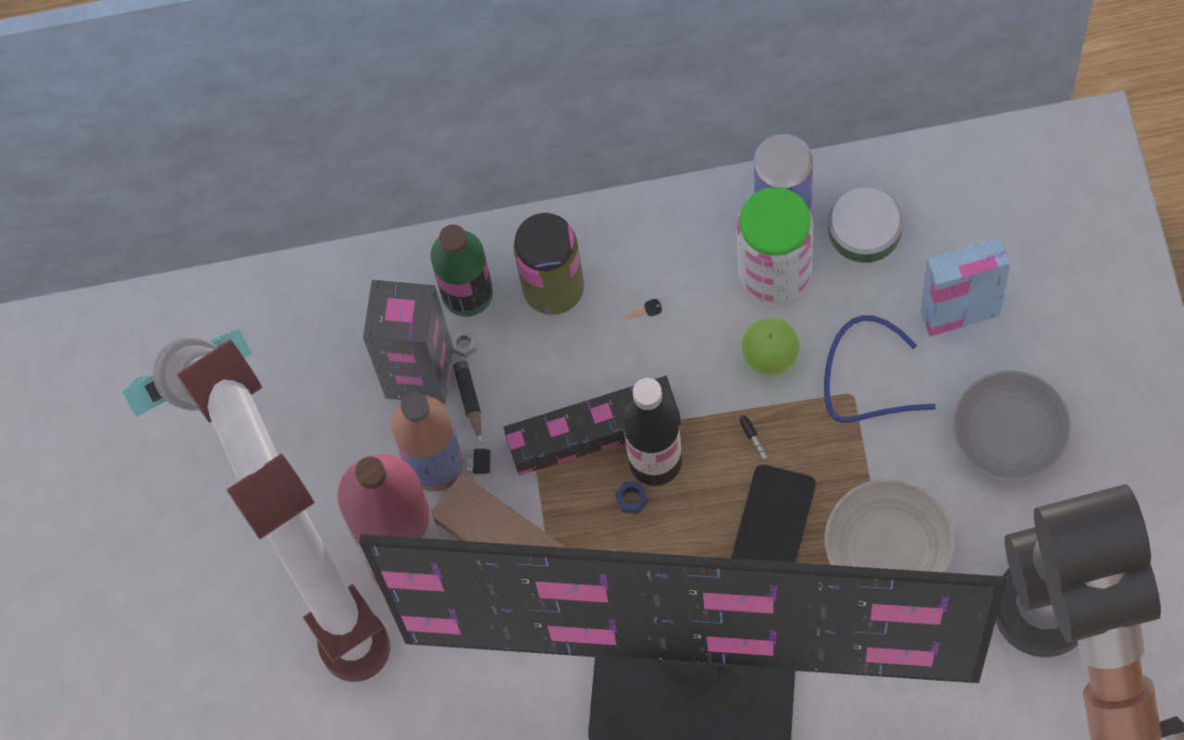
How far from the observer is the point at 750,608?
2876 mm

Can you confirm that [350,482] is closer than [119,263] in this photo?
Yes

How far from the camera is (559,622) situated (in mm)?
2990

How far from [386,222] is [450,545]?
3.626 ft

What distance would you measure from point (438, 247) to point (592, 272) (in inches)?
8.45

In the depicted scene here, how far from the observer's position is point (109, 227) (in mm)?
3671

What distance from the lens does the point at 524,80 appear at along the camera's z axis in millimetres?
3500

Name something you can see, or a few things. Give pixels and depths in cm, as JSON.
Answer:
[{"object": "box", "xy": [408, 339], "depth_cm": 316.6}]

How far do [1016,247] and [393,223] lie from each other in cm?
86.6

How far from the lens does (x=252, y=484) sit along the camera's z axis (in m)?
2.838

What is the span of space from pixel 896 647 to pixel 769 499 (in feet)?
1.170

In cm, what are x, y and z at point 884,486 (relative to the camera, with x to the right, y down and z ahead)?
(32.4, 12.8, 325.3)

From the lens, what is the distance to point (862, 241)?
3.350m

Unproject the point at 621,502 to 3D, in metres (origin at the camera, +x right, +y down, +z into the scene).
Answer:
(0.032, 0.148, 3.278)

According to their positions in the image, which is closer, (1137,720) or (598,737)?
(1137,720)

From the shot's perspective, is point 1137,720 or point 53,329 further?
point 53,329

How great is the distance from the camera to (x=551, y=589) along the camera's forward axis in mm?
2875

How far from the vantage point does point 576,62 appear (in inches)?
137.01
